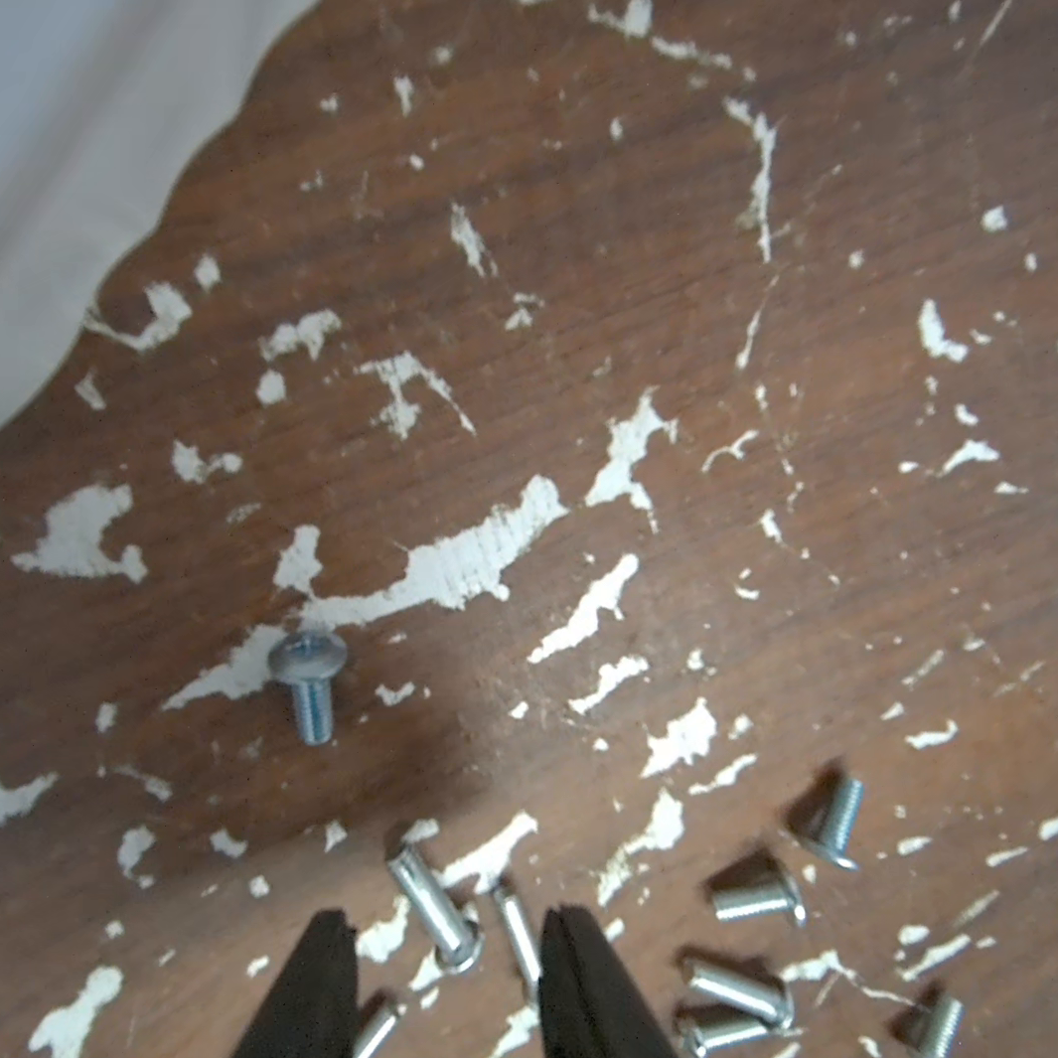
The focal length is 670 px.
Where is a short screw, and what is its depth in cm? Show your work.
Location: (455, 934)
Edge pixels: (403, 843), (470, 967)
Size in the image = sqrt((470 - 403)^2 + (967 - 843)^2) = 141 px
Physical size ≈ 2.4 cm
Depth = focal length * physical size / size in the image = 670 * 2.4 / 141 = 11.4 cm
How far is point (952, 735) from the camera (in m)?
0.136
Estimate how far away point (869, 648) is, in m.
0.127
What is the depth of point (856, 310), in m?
0.110
